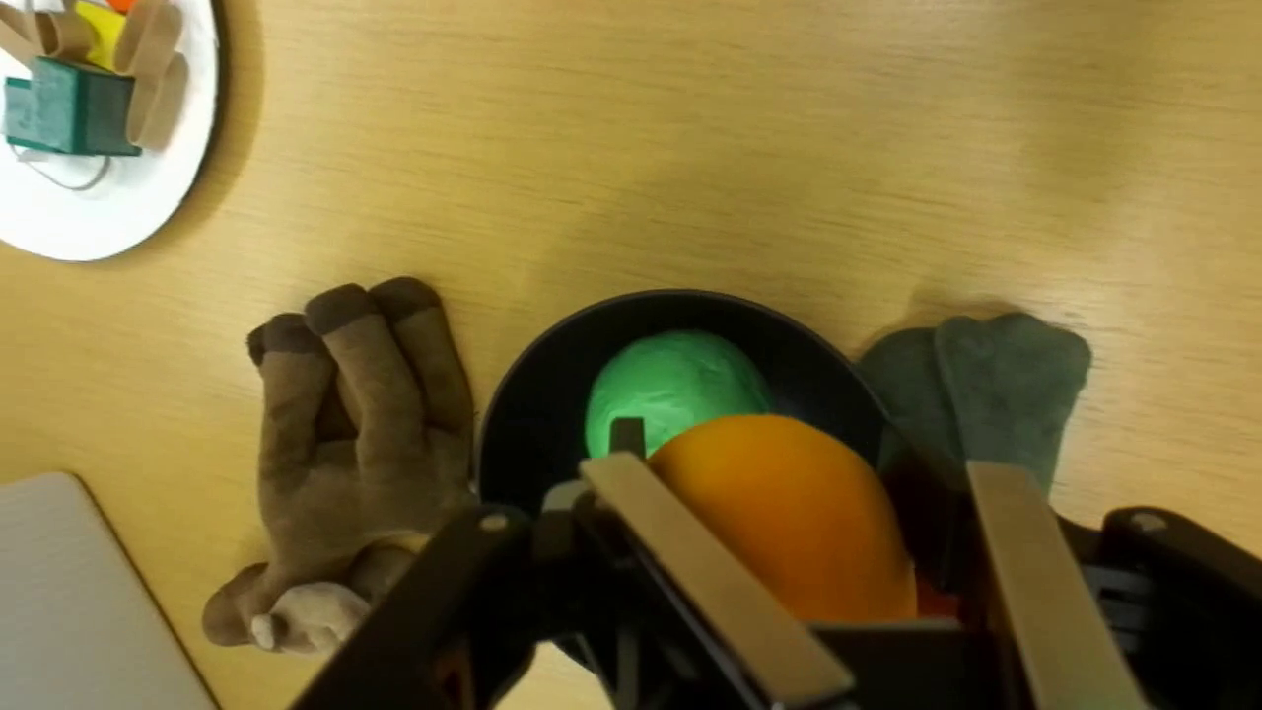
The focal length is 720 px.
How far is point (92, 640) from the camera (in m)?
0.403
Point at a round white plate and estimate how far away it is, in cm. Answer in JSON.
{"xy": [104, 229], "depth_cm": 39.0}
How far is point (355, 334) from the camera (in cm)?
32.1
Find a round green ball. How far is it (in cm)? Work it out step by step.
Pixel: (679, 380)
Endpoints: (585, 417), (751, 361)
Apparent size = √((751 - 585)² + (417 - 361)²) = 175 px
Physical size ≈ 6.9 cm
Distance from the camera = focal length · physical size / apparent size = 720 · 6.9 / 175 = 28.4 cm
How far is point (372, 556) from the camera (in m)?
0.371
